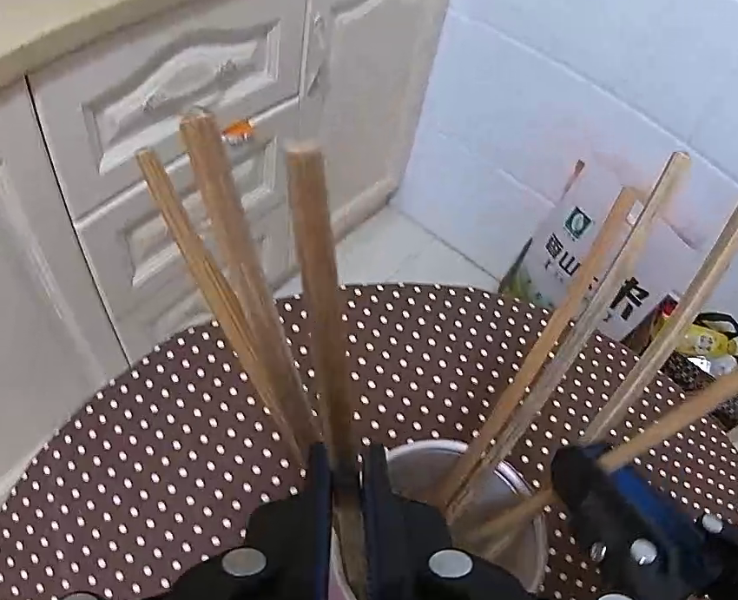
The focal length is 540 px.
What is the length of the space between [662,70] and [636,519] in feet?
2.896

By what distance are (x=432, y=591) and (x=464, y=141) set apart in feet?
3.725

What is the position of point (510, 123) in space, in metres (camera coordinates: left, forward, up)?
(-0.286, 1.020, 0.358)

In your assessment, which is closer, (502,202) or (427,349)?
(427,349)

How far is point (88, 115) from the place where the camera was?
0.493 meters

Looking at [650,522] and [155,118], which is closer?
[650,522]

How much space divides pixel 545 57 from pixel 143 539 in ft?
3.169

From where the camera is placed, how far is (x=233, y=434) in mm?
290

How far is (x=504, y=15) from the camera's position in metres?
0.877

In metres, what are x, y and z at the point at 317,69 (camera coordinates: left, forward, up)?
(0.076, 0.769, 0.356)

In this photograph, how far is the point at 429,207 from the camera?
1.303 m

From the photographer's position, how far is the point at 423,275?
1277 millimetres

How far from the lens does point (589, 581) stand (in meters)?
0.264

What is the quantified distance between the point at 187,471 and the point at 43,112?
1.309ft

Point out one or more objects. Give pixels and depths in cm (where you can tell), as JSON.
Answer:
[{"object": "round dotted table", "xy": [168, 485], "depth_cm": 26.4}, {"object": "pink cup", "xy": [516, 537], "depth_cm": 18.5}, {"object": "chopstick", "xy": [316, 276]}]

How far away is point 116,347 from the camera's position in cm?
78.5

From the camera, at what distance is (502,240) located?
1212 mm

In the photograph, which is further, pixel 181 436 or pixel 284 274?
pixel 284 274
